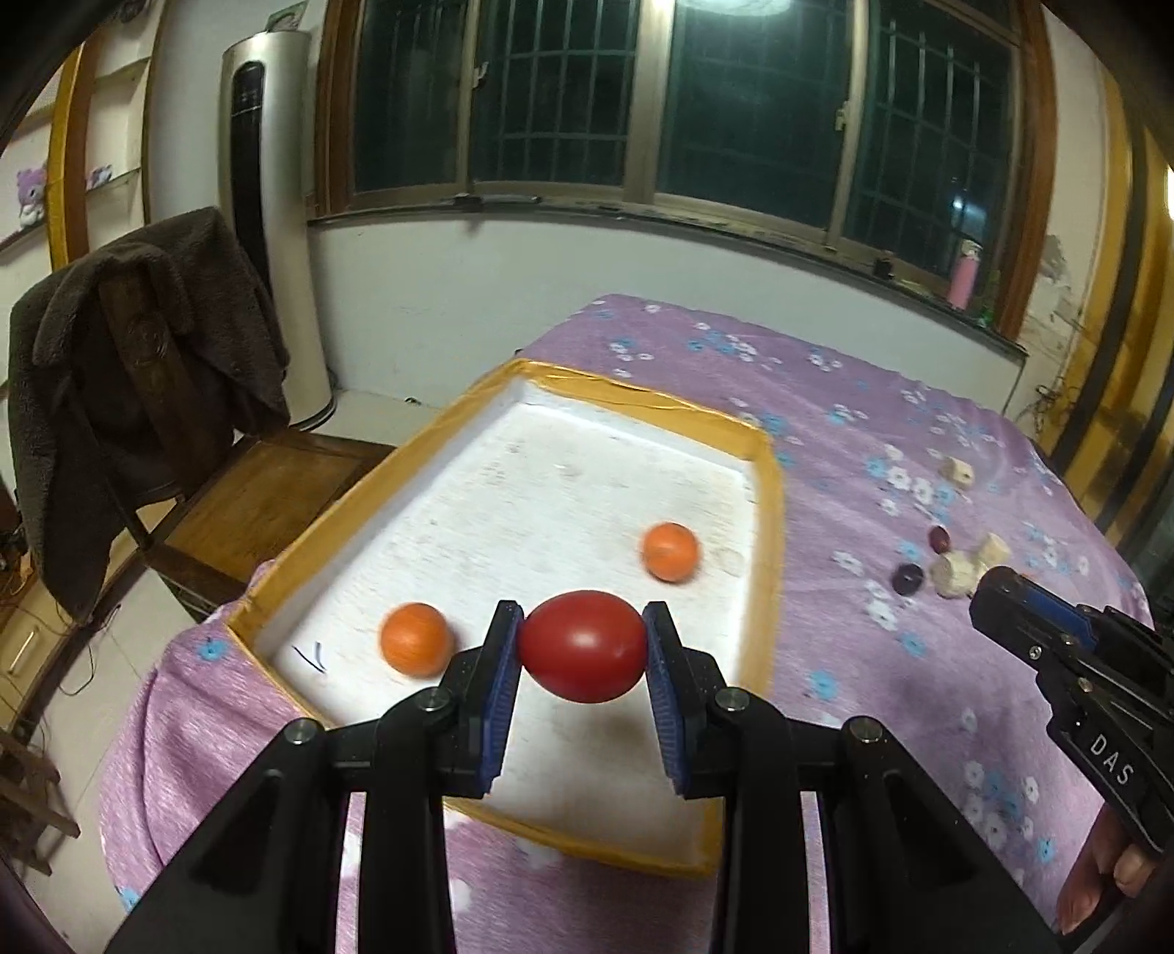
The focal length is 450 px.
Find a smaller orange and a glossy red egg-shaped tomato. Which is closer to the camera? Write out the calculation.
Smaller orange: at (670, 551), depth ≈ 24.2 cm
Glossy red egg-shaped tomato: at (580, 643), depth ≈ 9.7 cm
Compare the depths: 9.7 < 24.2
Answer: glossy red egg-shaped tomato
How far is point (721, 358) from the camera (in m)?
0.494
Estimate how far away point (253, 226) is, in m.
1.023
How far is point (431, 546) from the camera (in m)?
0.252
